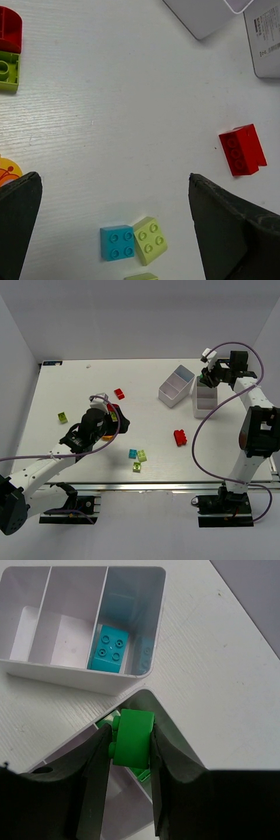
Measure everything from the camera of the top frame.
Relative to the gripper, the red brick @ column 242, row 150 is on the right.
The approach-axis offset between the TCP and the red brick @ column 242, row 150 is 14.4 centimetres.
